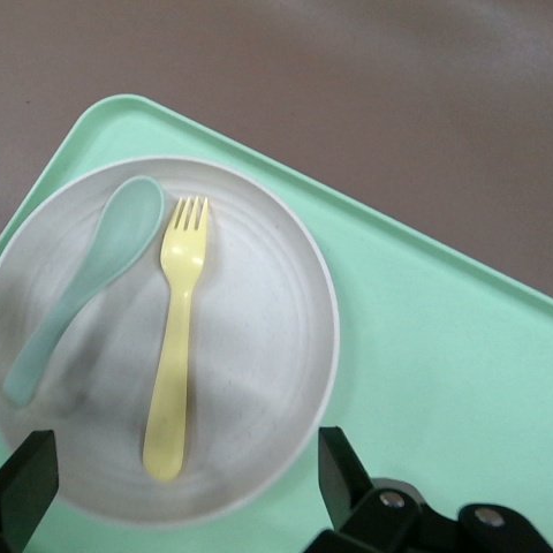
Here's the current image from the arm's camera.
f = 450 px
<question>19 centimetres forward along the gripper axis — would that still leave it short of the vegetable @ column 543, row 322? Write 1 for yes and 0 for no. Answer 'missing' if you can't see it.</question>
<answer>missing</answer>
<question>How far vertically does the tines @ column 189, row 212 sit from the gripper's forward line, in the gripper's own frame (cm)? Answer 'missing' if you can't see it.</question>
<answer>8.6 up</answer>
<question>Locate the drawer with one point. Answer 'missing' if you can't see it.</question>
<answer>missing</answer>
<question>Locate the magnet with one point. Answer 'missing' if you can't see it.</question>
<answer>missing</answer>
